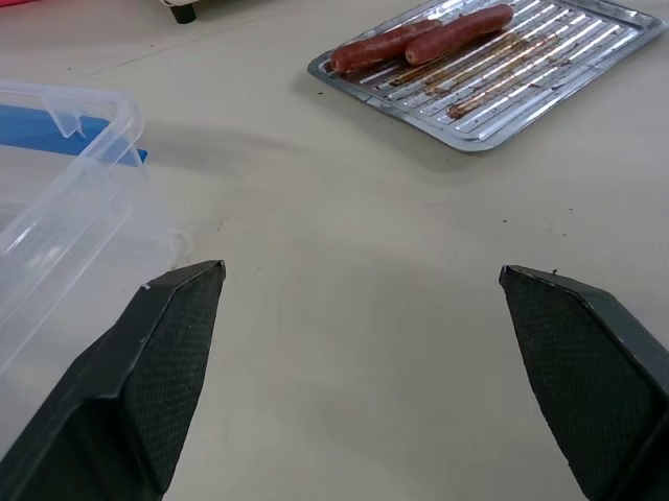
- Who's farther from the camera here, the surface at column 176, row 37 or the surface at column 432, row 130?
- the surface at column 176, row 37
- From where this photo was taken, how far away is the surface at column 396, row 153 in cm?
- 21.9 cm
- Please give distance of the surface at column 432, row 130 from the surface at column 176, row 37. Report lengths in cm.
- 25.8 cm
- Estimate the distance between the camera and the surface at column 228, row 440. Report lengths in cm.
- 12.7 cm
